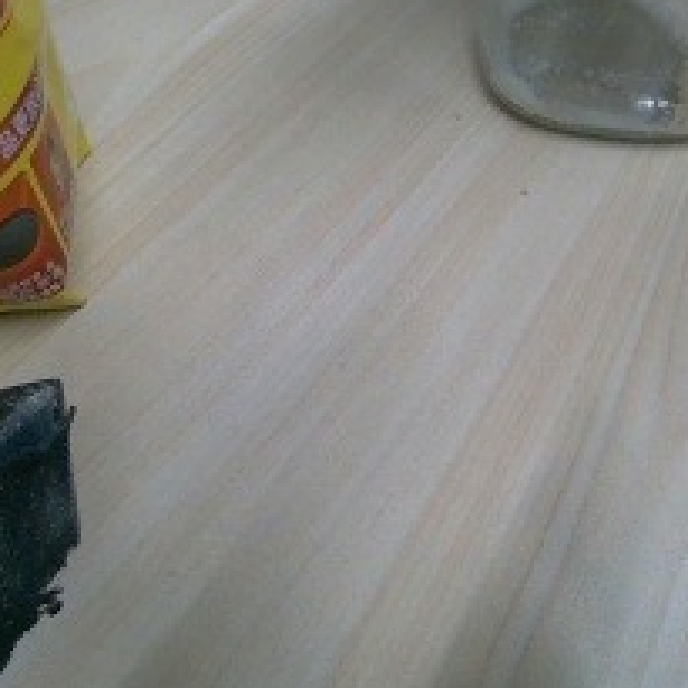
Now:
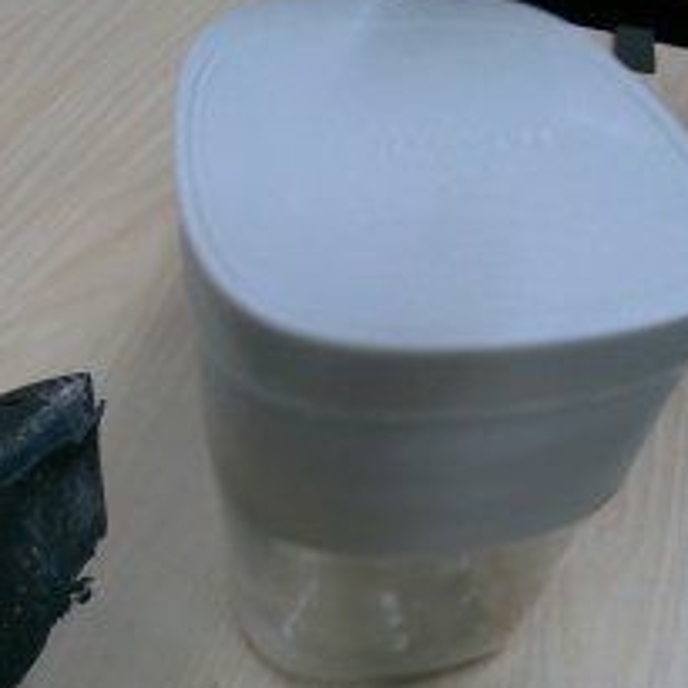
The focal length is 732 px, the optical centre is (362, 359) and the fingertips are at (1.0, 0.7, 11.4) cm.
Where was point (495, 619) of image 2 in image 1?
out of view
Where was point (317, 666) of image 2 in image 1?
[544, 109]
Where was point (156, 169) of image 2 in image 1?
out of view
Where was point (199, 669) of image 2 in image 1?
[449, 105]
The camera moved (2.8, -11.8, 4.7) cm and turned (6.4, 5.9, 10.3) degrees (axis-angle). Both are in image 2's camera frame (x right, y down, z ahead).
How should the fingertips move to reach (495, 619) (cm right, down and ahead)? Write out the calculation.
Same point in image 1: out of view, so can't triangulate
Estimated depth ≈ 16.7 cm
Right of the camera = (x - centre x) · depth / focal length = (495 - 362) · 16.7 / 732 = 3.0 cm
Down from the camera = (y - centre y) · depth / focal length = (619 - 359) · 16.7 / 732 = 5.9 cm
From the fingertips = (right, down, depth) - fingertips = (3.0, 5.9, 16.7) - (1.0, 0.7, 11.4) = (2.0, 5.2, 5.3) cm
Between the fingers? no
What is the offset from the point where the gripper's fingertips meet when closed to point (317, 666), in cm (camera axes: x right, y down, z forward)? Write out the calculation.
Same point in image 1: (544, 109)
Lens distortion: small
Without the rotation = (544, 109) rotated by (-6.4, -5.9, -10.3) degrees = (424, 180)
Parallax in y = 180 - 666 = -486 px
Pixels from centre = 180 - 359 = -179 px
Depth = (focal length · move down - pixels from centre · move ahead) / parallax = (732 · (-11.8) - (-179) · 4.7) / (-486) = (-8637.6 - (-841.3)) / (-486) = -7796.3 / (-486) = 16.0 cm
Right of the camera = (x - centre x) · depth / focal length = (317 - 362) · 16.0 / 732 = -1.0 cm
Down from the camera = (y - centre y) · depth / focal length = (666 - 359) · 16.0 / 732 = 6.7 cm
From the fingertips = (right, down, depth) - fingertips = (-1.0, 6.7, 16.0) - (1.0, 0.7, 11.4) = (-2.0, 6.0, 4.6) cm
Between the fingers? no
